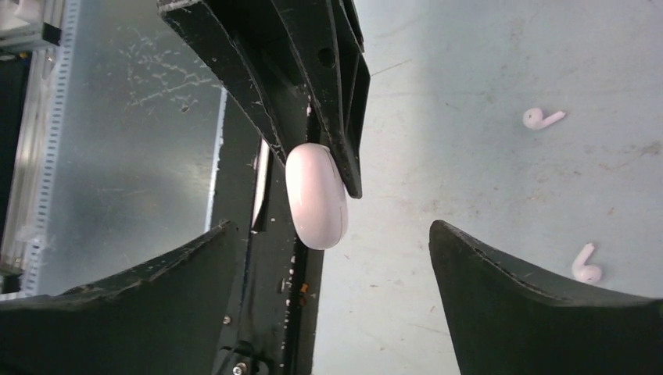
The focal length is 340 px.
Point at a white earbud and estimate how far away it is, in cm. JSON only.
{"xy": [535, 121], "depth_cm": 27.9}
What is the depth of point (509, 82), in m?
0.301
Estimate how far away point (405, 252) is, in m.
0.323
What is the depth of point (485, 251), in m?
0.104
